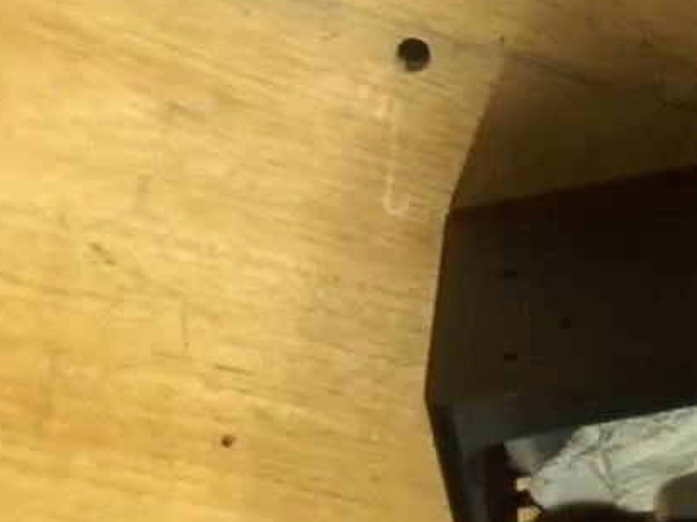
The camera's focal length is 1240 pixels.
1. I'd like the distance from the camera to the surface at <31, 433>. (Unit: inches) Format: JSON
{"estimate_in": 15.9}
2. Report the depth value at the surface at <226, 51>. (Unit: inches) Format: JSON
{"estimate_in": 14.1}
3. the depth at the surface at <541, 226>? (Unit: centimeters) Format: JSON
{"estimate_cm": 32.8}
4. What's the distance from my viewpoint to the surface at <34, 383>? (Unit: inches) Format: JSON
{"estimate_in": 15.7}
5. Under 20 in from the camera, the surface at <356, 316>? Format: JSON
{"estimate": true}
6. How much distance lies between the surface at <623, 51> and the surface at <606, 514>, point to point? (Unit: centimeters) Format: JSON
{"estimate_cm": 24.6}
